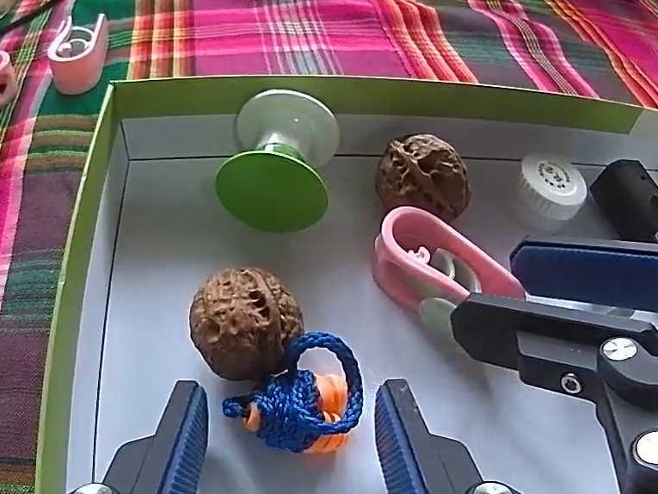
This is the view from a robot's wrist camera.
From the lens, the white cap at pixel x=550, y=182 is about 7 inches away.
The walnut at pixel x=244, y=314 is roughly 1 inch across.
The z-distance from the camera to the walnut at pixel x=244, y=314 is 5 inches.
